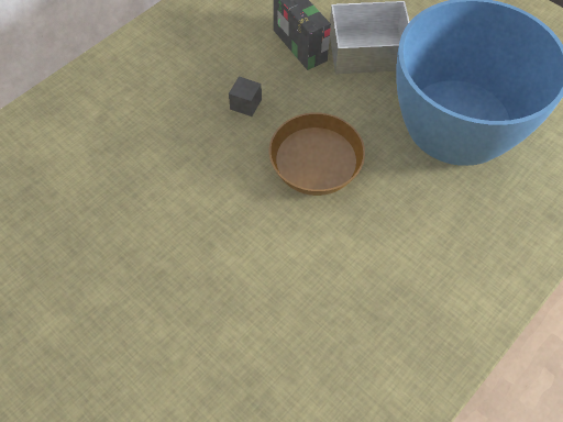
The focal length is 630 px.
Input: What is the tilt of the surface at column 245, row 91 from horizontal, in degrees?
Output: 1
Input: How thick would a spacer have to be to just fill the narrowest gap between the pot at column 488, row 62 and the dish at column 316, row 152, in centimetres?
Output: 5
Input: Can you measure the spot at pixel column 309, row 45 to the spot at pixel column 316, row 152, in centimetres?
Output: 13
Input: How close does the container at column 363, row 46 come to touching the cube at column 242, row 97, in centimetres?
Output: 9
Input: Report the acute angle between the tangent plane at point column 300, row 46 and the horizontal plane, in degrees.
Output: 90
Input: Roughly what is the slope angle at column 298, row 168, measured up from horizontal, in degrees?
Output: 0
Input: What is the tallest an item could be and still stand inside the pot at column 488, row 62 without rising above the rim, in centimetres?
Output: 10
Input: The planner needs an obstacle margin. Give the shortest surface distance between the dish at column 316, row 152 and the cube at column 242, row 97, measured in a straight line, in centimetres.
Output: 4
